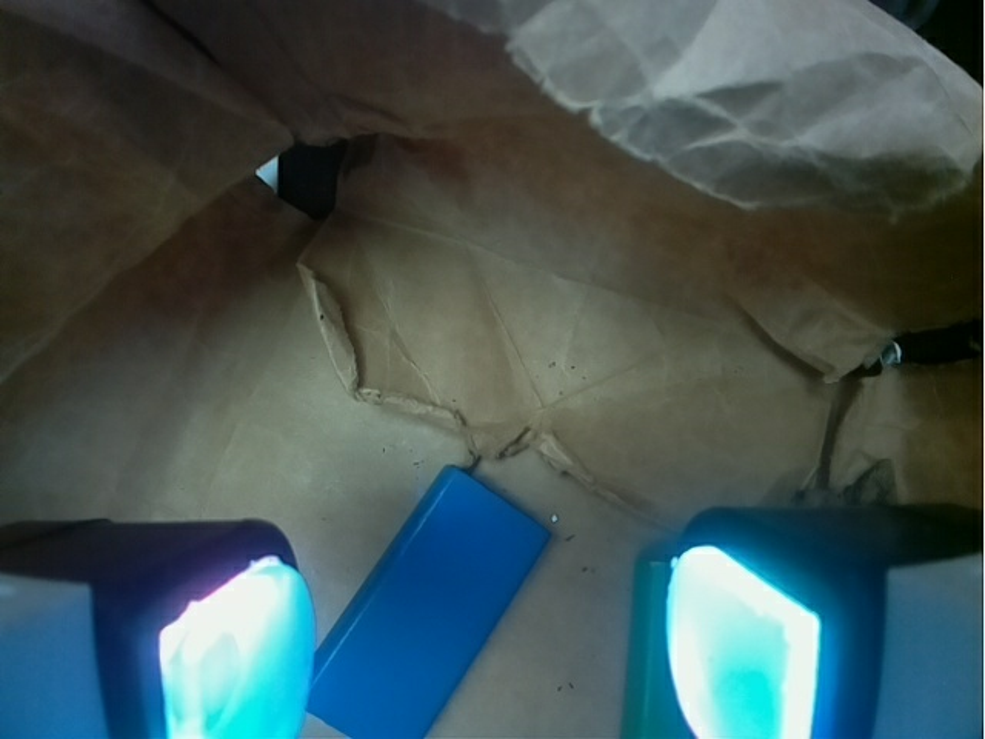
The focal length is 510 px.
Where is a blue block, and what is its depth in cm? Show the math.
Location: (397, 653)
Endpoints: (367, 579), (477, 653)
Apparent size = √((477 - 367)² + (653 - 579)²) = 133 px
True size ≈ 2.9 cm
Distance = focal length · true size / apparent size = 510 · 2.9 / 133 = 11.1 cm
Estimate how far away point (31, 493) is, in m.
0.112
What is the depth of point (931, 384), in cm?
10.5
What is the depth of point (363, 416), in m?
0.138
